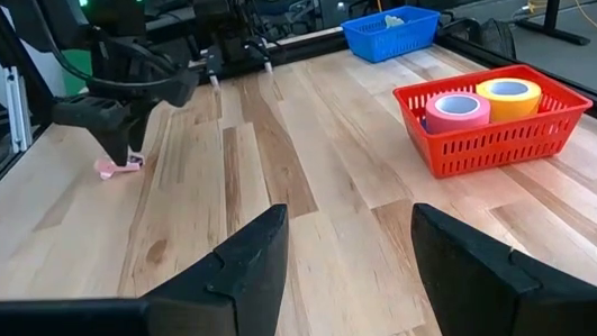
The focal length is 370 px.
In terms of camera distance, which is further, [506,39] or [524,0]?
[524,0]

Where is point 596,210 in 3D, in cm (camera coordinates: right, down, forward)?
(23.7, 3.4, 27.7)

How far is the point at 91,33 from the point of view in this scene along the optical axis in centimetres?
34.4

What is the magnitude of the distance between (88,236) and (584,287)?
1.378ft

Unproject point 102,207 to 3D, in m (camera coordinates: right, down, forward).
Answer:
(-0.220, 0.044, 0.424)

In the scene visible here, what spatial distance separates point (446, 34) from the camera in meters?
0.643

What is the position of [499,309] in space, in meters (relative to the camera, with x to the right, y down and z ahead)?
(0.035, 0.025, 0.063)

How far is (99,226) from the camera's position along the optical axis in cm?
39.5

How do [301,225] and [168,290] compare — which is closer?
[168,290]

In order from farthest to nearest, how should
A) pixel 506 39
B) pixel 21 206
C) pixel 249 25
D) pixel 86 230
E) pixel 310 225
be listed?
pixel 506 39 → pixel 249 25 → pixel 21 206 → pixel 86 230 → pixel 310 225

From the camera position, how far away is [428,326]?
232mm

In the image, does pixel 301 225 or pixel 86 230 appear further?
pixel 86 230

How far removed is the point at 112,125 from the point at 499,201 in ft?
1.250

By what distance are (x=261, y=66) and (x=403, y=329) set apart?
0.585 metres

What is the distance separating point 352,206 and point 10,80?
642mm

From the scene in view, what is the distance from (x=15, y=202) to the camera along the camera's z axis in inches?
18.49

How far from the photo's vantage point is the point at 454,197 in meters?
0.323

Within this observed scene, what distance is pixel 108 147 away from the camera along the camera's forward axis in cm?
43.5

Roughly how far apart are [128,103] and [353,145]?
25.6 centimetres

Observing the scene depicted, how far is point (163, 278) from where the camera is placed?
31.6cm

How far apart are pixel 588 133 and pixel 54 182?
2.091 ft

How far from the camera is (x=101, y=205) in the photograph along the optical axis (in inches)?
16.91

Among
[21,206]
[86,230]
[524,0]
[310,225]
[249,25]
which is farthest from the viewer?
[524,0]
